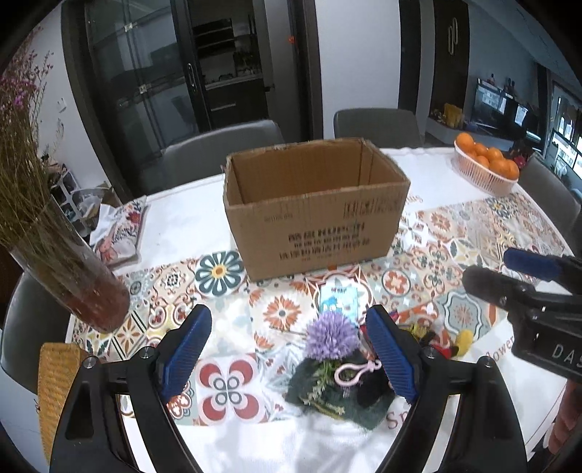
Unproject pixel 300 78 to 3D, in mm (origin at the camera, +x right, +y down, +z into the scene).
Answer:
(80, -1145, 1196)

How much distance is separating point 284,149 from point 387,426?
1.398 feet

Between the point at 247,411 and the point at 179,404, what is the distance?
0.100 m

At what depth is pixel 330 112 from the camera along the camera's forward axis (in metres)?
1.251

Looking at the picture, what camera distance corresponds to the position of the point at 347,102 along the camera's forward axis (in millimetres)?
1207

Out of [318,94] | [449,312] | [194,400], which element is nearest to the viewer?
[194,400]

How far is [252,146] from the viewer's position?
589 mm

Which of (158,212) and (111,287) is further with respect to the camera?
(158,212)

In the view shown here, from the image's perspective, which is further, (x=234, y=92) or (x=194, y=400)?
(x=234, y=92)

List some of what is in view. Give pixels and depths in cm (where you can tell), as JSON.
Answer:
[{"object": "cardboard box", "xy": [312, 203], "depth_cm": 24.7}, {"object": "dark green cloth", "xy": [327, 396], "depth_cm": 20.2}, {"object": "pink keyring clip", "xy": [354, 370]}, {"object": "blue snack packet", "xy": [338, 299], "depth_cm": 28.7}, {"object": "purple pompom flower", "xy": [331, 336], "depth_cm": 21.2}]

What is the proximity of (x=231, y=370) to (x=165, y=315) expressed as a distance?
15.3 centimetres

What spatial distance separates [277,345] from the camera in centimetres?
28.2

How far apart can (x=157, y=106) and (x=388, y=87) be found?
1.551 meters

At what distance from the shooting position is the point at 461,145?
49.4cm

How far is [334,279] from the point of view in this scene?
343mm

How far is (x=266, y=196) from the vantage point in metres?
0.398

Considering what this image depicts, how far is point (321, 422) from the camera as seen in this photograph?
0.208 m

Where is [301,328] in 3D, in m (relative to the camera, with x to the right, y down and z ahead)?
(0.018, 0.111, 0.296)
